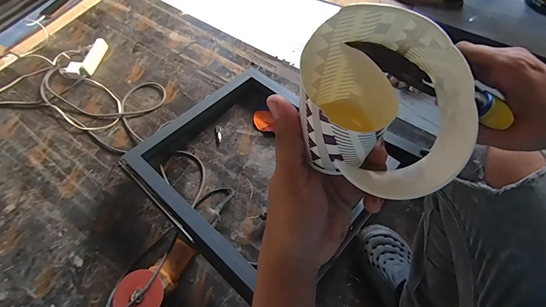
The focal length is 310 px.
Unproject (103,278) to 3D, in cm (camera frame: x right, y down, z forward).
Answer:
(-41.7, 30.6, 75.0)

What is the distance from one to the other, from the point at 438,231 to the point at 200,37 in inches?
40.27

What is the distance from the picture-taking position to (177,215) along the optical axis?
705 mm

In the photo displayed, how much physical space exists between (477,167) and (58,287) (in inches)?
36.14

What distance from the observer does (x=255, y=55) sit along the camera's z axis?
1087mm

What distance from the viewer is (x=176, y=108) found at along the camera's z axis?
1003mm

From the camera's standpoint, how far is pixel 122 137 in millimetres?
951

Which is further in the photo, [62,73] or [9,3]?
[9,3]

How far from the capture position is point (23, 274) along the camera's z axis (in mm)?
767

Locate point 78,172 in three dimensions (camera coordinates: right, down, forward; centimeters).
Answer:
(-57.5, 5.6, 90.1)

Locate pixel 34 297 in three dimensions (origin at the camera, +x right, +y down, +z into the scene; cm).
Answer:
(-57.9, 35.0, 74.1)

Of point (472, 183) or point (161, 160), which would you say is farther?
point (161, 160)

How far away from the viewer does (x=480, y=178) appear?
387 millimetres

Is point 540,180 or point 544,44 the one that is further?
point 544,44

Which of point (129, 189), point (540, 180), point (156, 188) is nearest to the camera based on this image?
point (540, 180)

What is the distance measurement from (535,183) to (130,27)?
1310mm

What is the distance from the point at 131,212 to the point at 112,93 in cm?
44.5

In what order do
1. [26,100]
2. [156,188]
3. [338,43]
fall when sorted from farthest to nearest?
[26,100]
[156,188]
[338,43]

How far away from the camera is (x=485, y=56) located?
10.17 inches

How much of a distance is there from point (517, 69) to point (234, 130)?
769mm

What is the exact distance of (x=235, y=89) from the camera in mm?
961

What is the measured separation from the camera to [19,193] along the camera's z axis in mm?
876

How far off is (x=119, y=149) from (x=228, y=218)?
415 millimetres
